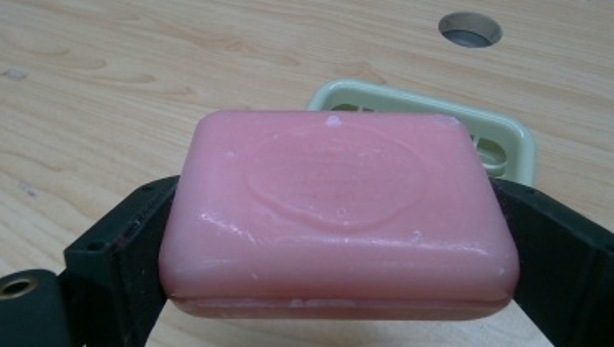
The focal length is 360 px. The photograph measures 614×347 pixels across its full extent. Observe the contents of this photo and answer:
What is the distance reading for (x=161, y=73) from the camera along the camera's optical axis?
27.8 centimetres

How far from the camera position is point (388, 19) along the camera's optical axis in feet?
1.018

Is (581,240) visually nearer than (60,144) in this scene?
Yes

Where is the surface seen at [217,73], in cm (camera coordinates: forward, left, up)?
(27.6, 6.8, 7.6)

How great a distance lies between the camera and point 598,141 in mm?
227

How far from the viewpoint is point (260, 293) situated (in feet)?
0.231

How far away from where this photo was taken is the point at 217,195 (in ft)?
0.257

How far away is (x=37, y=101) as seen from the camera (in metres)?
0.265

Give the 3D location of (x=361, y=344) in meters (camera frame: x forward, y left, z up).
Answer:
(0.163, -0.025, -0.079)

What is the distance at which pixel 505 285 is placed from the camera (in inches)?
2.75

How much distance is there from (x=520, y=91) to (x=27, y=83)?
369mm

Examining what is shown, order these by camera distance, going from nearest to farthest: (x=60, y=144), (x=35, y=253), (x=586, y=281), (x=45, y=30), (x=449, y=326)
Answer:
(x=586, y=281) → (x=449, y=326) → (x=35, y=253) → (x=60, y=144) → (x=45, y=30)

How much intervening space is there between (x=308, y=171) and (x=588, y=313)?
6.0 centimetres

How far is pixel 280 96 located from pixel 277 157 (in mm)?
181

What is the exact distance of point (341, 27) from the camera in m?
0.305

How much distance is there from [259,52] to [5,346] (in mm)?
270

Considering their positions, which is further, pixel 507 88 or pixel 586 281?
pixel 507 88

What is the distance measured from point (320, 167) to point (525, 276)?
2.02 inches

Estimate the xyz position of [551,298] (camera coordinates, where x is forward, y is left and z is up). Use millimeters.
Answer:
(73, -50, -25)

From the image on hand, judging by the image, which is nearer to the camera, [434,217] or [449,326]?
[434,217]

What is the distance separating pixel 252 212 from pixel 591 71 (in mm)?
300

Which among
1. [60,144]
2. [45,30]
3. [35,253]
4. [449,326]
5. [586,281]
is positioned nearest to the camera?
[586,281]

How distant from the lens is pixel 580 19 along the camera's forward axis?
0.989ft
